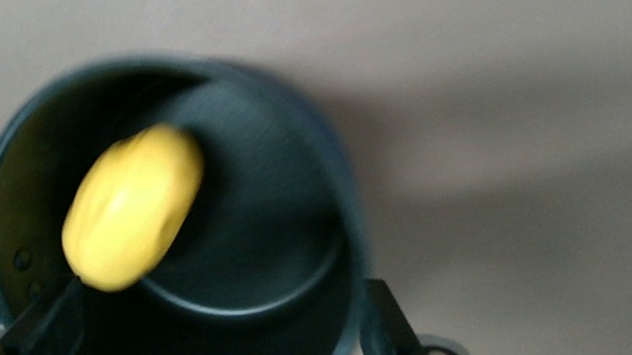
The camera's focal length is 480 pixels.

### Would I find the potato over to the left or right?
Left.

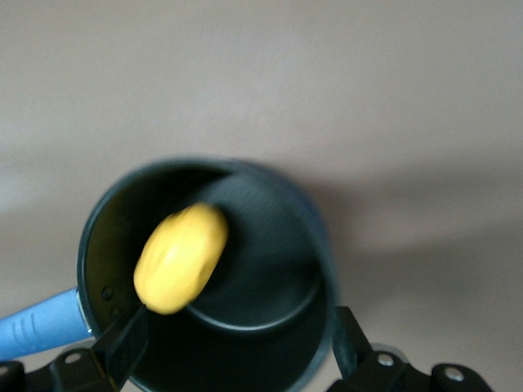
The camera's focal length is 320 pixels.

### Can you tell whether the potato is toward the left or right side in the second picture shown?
Left.

